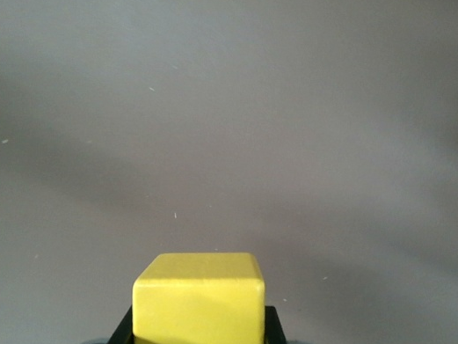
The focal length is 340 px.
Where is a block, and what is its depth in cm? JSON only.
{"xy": [197, 302], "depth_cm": 12.9}
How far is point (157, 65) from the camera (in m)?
0.362
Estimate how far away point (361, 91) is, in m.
0.348
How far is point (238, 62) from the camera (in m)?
0.354
